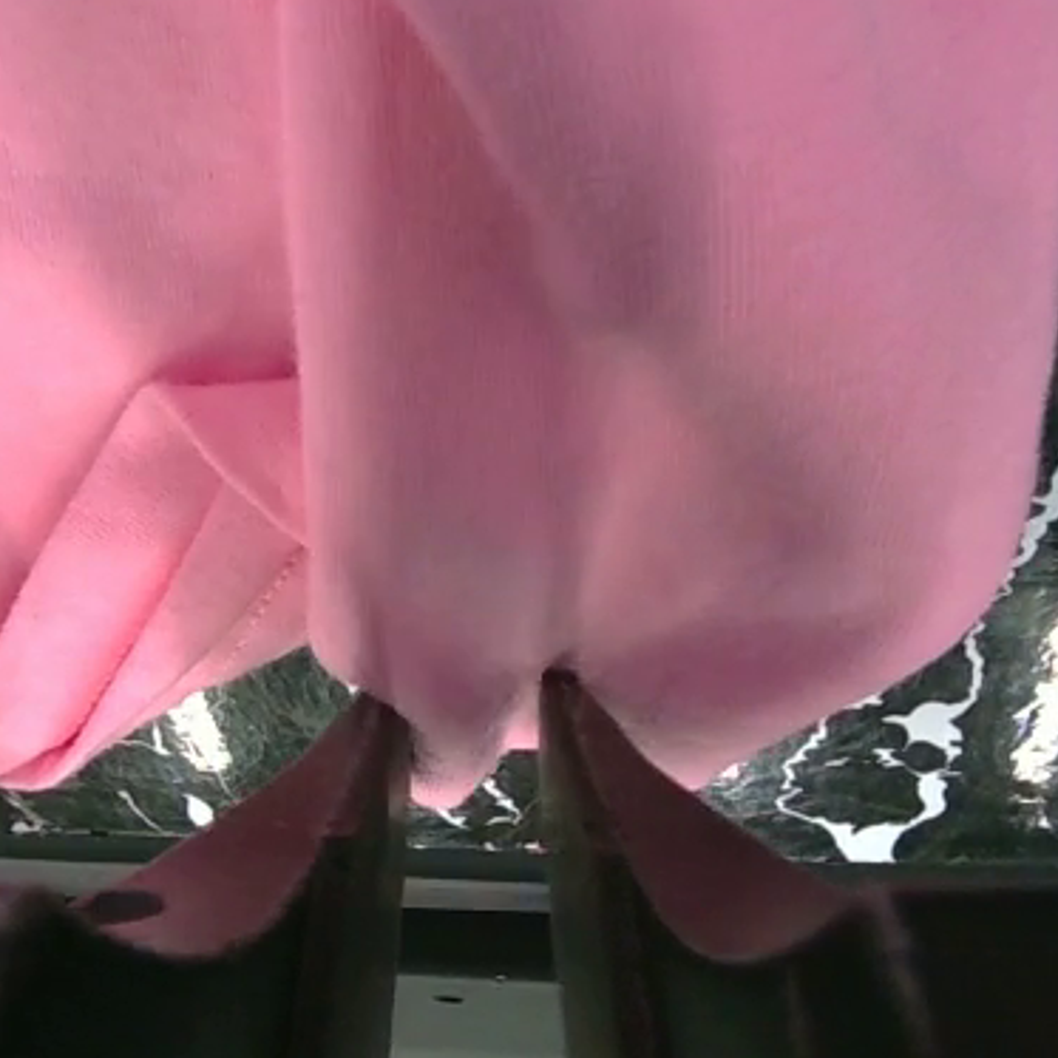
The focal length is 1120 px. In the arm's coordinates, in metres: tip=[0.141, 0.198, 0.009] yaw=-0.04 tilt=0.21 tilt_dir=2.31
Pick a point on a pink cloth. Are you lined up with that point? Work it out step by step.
Pink cloth: at (123, 276)
Where the gripper would land: (472, 701)
Gap right in the picture ≈ -0.033 m
Gap up in the picture ≈ 0.061 m
Picture right, in the arm's axes = (cos(yaw), sin(yaw)) = (cos(-0.04), sin(-0.04)) = (0.999, -0.040)
Picture up, in the arm's axes = (-sin(yaw), cos(yaw)) = (0.040, 0.999)
Move = gap right × picture right + gap up × picture up = -0.033 × (0.999, -0.040) + 0.061 × (0.040, 0.999) = (-0.031, 0.062) m
New position = tip + move = (0.141, 0.198) + (-0.031, 0.062) = (0.110, 0.260) m
Length of the move = √((-0.031)² + 0.062²) = 0.069 m
Lined up (within 0.02 m)? 0.069 ≥ 0.02, so no
